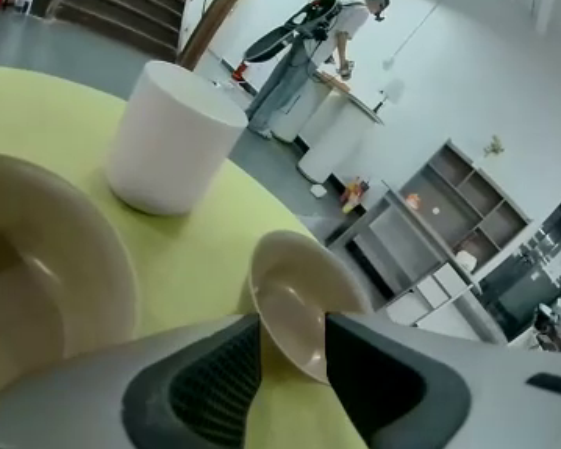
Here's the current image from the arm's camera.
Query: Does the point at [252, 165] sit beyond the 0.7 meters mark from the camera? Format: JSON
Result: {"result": true}
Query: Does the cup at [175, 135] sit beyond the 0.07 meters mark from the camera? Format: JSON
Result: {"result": true}
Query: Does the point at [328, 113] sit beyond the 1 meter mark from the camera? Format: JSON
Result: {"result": true}
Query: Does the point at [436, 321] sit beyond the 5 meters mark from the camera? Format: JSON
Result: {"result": false}
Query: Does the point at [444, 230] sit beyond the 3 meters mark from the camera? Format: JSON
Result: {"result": false}
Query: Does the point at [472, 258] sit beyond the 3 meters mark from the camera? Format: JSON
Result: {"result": false}
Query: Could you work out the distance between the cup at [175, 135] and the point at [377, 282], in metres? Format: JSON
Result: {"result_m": 2.07}
